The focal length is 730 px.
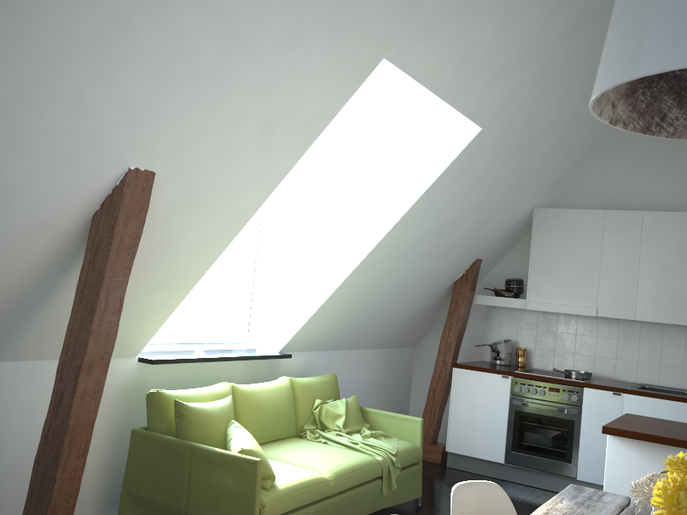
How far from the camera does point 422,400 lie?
745cm

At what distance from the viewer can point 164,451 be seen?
12.4 ft

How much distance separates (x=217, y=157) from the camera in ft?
10.8

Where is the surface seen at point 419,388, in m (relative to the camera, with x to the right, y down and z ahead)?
(0.77, 1.32, 7.48)

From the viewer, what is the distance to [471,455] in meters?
6.39

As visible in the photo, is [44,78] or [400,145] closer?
[44,78]

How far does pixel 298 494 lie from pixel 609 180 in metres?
4.42

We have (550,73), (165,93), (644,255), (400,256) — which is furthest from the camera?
(644,255)

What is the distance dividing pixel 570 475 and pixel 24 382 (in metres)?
4.33

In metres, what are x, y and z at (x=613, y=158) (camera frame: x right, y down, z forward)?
(2.45, -0.90, 6.76)

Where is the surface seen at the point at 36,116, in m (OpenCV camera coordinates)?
(-1.07, -0.49, 2.51)

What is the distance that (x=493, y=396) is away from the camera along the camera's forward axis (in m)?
6.34

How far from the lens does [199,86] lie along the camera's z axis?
114 inches

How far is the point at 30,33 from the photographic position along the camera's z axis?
2.26 m

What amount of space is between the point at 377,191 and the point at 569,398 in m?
2.43

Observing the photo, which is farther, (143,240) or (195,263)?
(195,263)

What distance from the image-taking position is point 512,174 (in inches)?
224

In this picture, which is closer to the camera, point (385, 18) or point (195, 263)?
point (385, 18)

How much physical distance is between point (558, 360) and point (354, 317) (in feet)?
7.18

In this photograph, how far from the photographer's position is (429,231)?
5494 mm

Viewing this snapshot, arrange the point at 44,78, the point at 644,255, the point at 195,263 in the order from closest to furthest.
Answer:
the point at 44,78
the point at 195,263
the point at 644,255

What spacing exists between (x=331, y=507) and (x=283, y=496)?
0.56m

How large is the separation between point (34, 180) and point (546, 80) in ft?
11.2
